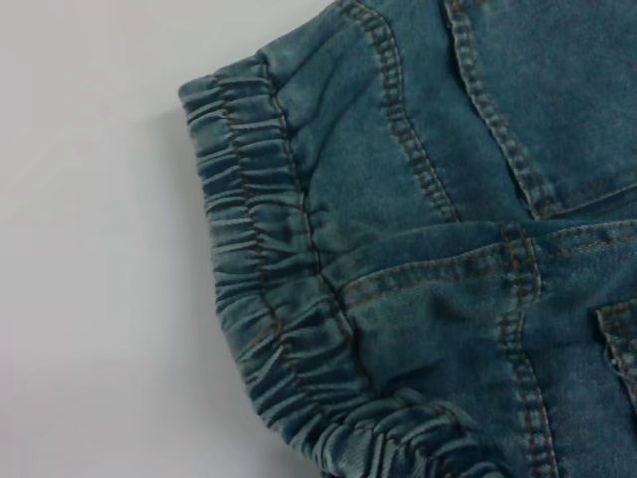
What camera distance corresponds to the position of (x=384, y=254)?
24.7 cm

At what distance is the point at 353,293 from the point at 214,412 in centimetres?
7.1

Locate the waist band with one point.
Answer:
(265, 288)

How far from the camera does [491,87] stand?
279 mm

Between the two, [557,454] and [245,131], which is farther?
[245,131]

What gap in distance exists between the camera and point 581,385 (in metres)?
0.228

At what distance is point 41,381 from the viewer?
0.803 feet

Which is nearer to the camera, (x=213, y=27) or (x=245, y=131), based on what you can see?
(x=245, y=131)

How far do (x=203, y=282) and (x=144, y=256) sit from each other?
2.9cm

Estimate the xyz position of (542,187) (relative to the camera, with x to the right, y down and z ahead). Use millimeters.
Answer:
(99, -23, 261)

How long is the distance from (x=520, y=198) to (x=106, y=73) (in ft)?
0.673

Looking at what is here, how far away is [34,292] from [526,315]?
0.202 m

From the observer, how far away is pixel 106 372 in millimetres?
245

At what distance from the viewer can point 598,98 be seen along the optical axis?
10.89 inches

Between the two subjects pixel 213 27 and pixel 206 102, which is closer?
pixel 206 102

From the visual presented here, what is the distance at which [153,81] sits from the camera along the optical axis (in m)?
0.299

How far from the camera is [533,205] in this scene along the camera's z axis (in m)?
0.258

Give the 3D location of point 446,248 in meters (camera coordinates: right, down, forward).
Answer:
(0.054, 0.003, 0.246)
